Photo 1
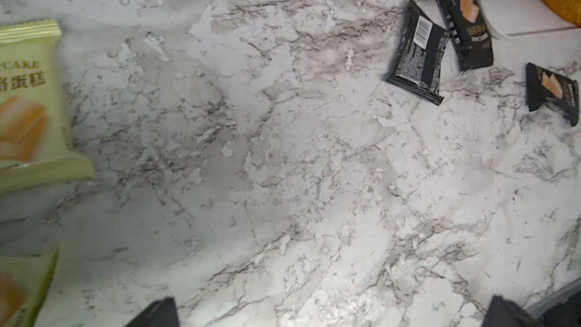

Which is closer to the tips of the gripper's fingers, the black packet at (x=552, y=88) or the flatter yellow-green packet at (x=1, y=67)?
the flatter yellow-green packet

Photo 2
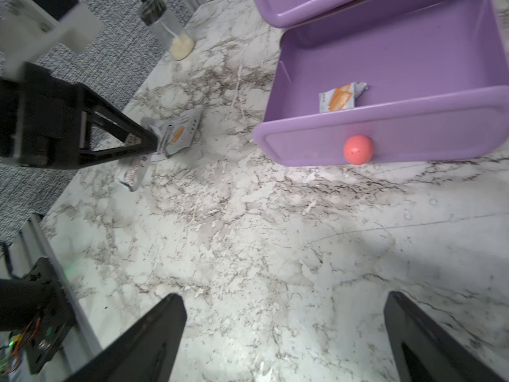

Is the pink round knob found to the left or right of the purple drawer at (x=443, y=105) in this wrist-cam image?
left

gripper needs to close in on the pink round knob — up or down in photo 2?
up

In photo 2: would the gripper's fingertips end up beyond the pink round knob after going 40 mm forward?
no

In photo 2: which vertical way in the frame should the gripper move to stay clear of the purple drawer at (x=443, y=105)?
down

